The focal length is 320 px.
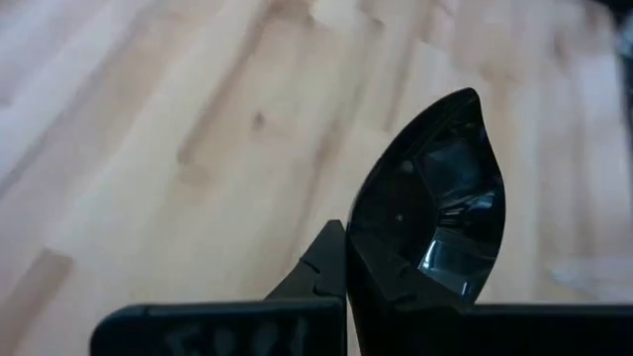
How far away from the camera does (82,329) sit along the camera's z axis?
0.687 ft

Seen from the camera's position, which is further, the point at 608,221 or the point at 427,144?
the point at 608,221

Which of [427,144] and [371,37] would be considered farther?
[371,37]

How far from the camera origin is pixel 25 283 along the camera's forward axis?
0.211 metres

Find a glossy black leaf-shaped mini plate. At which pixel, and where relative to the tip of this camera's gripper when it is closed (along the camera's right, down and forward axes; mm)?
(429, 222), offset (34, -2, 19)

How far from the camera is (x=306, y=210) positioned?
0.911 ft

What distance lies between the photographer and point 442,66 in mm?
386

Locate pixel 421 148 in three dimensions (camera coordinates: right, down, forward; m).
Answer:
(0.039, -0.012, 0.122)

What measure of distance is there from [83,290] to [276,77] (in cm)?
23.8

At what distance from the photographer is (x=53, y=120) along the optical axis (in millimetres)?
253

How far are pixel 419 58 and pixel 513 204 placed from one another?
0.643ft

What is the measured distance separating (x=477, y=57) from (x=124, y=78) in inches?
15.82

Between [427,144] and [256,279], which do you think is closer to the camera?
[427,144]

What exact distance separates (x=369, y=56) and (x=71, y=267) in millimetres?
336

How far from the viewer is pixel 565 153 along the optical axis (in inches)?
15.11

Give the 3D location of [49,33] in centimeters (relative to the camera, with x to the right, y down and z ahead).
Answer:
(-23.7, -13.0, 27.9)

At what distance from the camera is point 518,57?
1.412 feet

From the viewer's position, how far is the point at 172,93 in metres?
0.287
